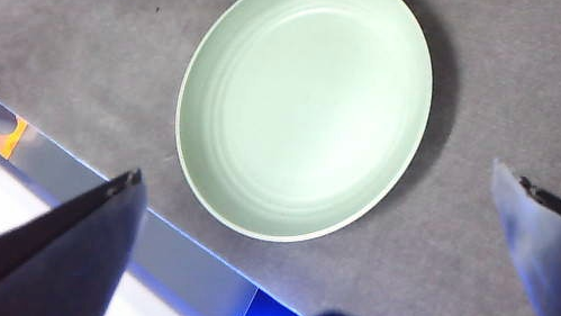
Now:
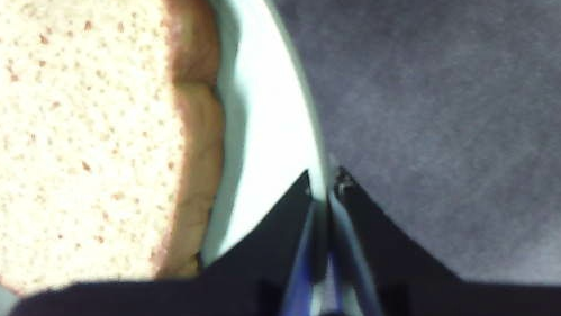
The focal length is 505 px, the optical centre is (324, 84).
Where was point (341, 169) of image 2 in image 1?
on the gripper
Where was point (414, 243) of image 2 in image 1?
on the gripper
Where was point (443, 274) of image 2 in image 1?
on the gripper
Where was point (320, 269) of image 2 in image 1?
on the gripper
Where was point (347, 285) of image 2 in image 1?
on the gripper
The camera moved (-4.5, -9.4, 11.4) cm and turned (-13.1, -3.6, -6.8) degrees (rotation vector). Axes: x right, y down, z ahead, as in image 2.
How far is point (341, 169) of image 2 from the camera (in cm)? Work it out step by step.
Same point in image 1: it moves with the camera, so can't triangulate
Depth by eye ≈ 13.1 cm
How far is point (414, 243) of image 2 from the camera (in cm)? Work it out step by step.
Same point in image 1: it moves with the camera, so can't triangulate
Depth by eye ≈ 9.3 cm
